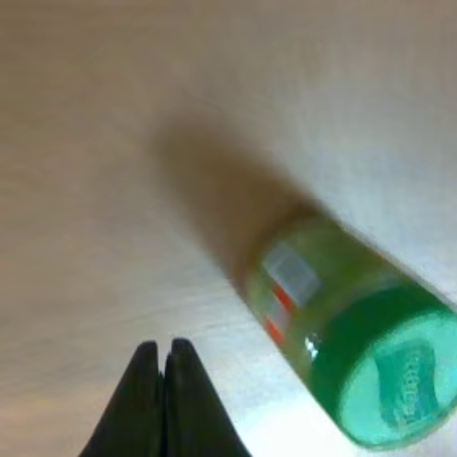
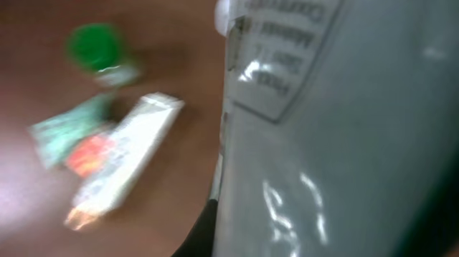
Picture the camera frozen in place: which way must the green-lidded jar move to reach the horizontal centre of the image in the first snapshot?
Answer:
Left
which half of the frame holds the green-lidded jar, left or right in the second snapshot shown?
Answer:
Left
